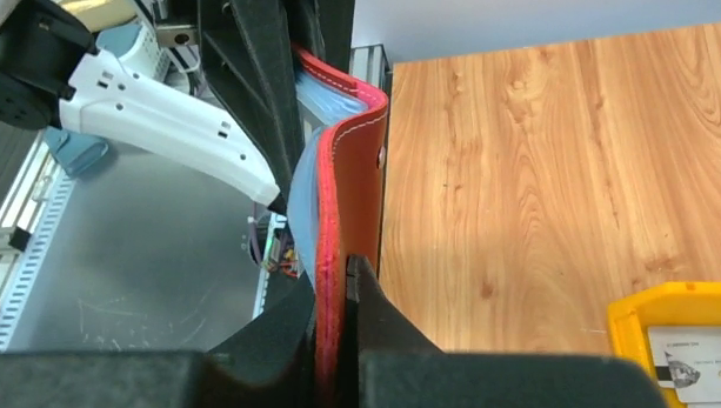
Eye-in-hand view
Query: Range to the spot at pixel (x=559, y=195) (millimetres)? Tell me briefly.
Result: Looks like 550 millimeters.
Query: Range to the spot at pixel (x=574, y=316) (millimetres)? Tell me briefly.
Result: Looks like 483 millimeters.
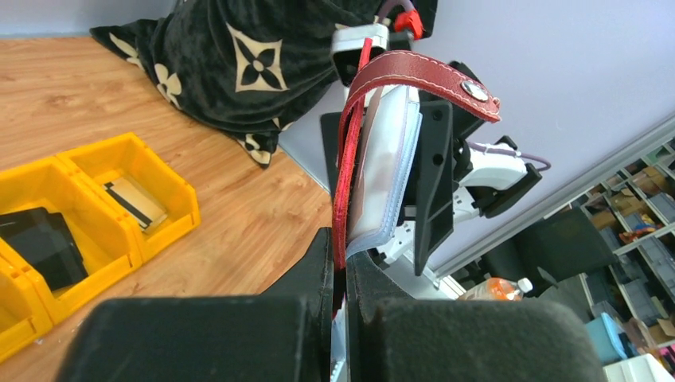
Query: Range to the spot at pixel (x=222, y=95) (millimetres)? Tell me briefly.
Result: Looks like 716 millimeters.
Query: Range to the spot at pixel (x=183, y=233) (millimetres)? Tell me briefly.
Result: Looks like 558 millimeters.
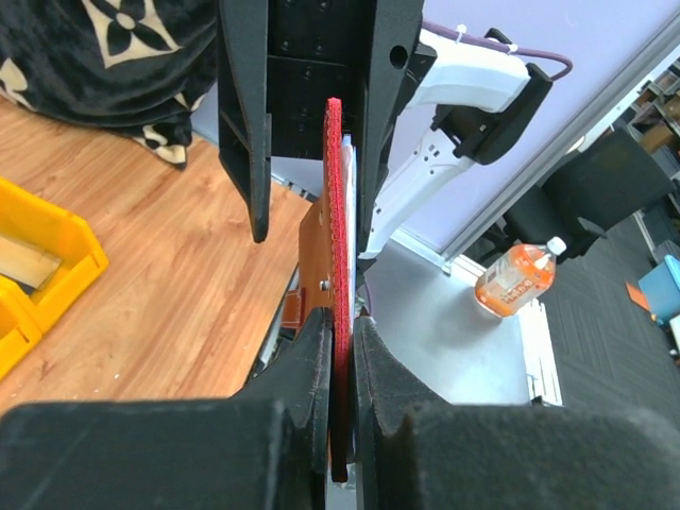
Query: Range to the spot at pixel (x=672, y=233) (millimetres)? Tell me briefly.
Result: Looks like 4409 millimeters.
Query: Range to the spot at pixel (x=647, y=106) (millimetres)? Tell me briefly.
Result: Looks like 5697 millimeters.
